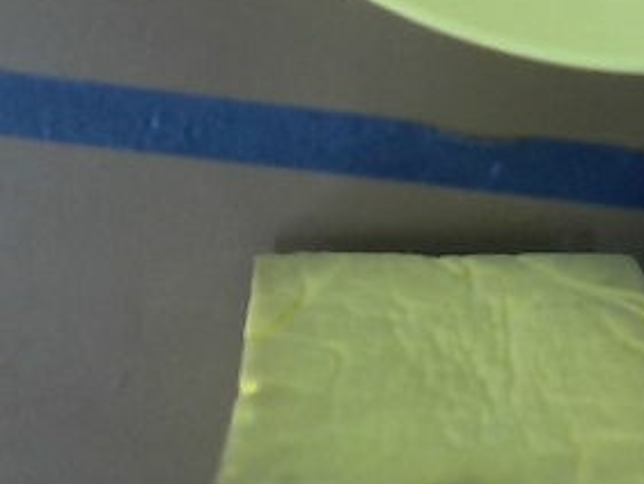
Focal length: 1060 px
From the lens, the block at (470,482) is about 120 mm away.
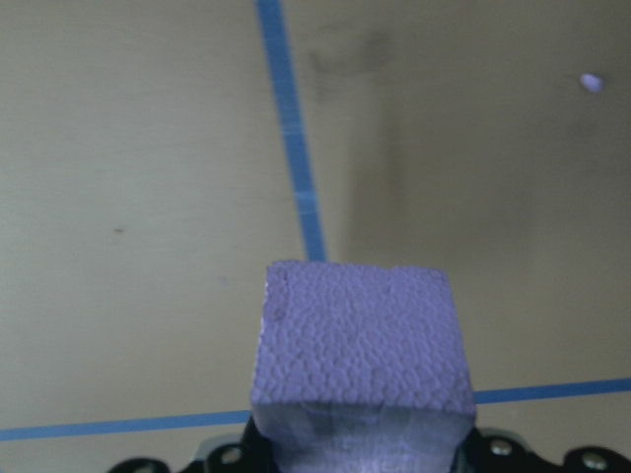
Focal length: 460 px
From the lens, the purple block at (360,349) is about 122 mm away.
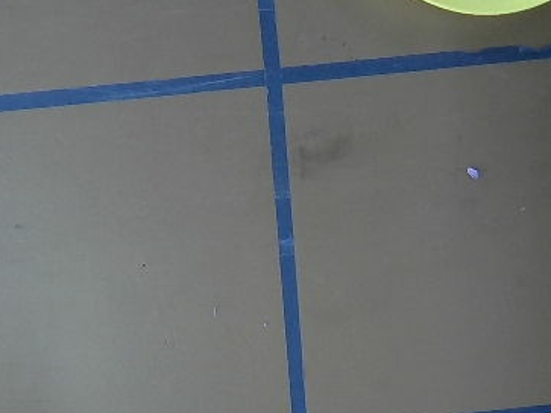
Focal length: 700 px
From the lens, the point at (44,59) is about 426 mm away.
